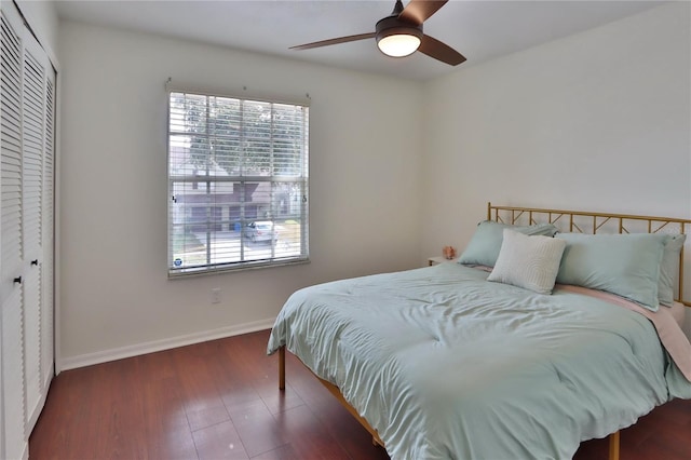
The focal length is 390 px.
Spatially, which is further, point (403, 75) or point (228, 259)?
point (403, 75)

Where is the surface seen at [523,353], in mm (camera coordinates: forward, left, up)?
(1512, -687, -478)

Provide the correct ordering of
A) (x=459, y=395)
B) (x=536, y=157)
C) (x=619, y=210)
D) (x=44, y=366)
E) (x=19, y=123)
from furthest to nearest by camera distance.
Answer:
1. (x=536, y=157)
2. (x=619, y=210)
3. (x=44, y=366)
4. (x=19, y=123)
5. (x=459, y=395)

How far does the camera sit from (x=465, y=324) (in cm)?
179

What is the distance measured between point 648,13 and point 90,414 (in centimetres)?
418

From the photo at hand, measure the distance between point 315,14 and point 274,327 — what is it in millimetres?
2040

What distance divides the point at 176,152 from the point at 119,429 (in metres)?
1.93

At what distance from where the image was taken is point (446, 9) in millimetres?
2463

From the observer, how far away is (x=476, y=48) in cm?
318

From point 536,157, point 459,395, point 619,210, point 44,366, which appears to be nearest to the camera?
point 459,395

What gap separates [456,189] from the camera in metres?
3.97

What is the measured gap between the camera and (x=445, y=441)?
123 centimetres

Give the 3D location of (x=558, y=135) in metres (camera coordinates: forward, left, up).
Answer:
(3.07, -1.68, 0.74)

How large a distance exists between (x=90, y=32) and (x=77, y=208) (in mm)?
1230

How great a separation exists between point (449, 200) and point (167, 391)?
3.02 metres

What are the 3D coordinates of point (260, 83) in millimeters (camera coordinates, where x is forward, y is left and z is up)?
(3359, 728, 1257)

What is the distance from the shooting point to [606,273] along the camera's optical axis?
2.28 meters

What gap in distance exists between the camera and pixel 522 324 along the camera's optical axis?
5.95ft

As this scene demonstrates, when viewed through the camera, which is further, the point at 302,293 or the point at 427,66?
the point at 427,66

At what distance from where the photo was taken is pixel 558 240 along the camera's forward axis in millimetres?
2500

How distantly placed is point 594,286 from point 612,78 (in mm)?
1504

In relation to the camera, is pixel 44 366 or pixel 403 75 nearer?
pixel 44 366

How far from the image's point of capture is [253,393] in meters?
2.44
